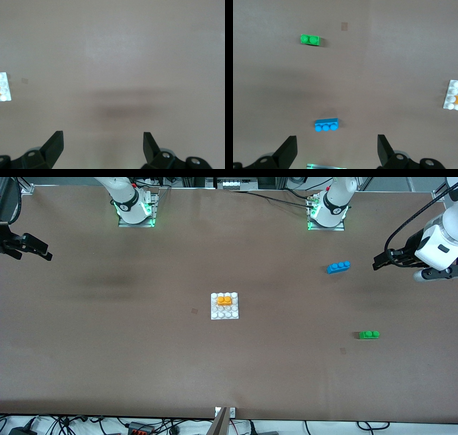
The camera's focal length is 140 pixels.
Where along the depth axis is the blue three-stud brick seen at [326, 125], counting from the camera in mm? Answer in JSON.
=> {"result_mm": 570}
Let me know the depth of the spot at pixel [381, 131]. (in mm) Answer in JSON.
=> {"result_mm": 620}
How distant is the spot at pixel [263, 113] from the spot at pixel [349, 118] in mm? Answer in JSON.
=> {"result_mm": 384}
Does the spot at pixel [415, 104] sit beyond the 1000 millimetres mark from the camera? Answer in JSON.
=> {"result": false}
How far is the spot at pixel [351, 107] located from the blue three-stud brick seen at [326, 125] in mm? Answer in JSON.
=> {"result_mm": 129}
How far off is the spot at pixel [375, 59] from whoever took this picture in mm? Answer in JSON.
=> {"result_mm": 543}
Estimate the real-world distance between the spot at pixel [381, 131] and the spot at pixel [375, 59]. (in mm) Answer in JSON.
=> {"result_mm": 327}
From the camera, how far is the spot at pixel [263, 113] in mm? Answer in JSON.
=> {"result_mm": 601}
